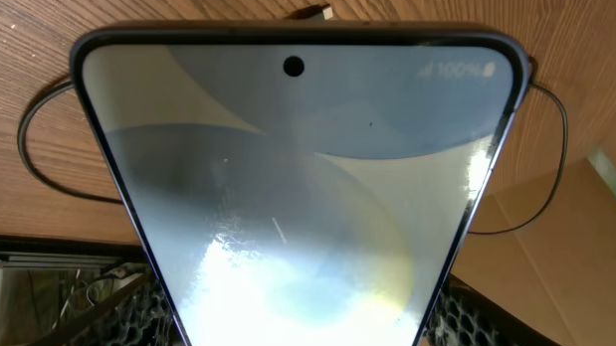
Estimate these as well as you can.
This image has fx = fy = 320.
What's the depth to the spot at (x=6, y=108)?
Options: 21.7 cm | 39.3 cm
21.7 cm
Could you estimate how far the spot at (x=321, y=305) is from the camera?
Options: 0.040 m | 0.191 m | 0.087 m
0.087 m
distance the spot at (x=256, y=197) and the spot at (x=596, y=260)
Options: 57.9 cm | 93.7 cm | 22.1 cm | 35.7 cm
93.7 cm
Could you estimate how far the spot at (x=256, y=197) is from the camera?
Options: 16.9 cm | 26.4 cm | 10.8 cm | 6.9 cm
6.9 cm
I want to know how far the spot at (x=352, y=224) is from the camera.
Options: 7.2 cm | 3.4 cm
7.2 cm
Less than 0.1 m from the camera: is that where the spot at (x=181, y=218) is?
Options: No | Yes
Yes
